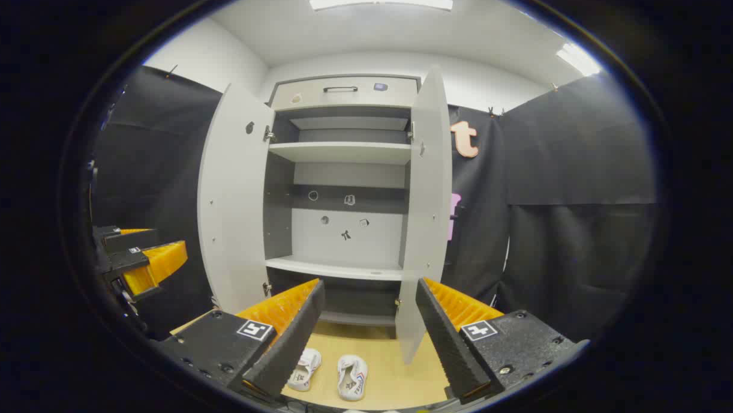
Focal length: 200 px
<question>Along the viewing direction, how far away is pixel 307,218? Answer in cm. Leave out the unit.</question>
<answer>84.7</answer>
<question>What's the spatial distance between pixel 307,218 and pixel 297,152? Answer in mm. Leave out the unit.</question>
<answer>348</answer>
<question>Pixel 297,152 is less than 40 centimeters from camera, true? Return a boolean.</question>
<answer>false</answer>
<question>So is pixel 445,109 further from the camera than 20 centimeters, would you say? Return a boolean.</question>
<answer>true</answer>
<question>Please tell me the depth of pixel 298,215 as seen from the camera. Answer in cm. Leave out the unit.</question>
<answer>84.8</answer>
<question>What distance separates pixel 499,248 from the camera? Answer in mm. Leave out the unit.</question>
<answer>1007</answer>
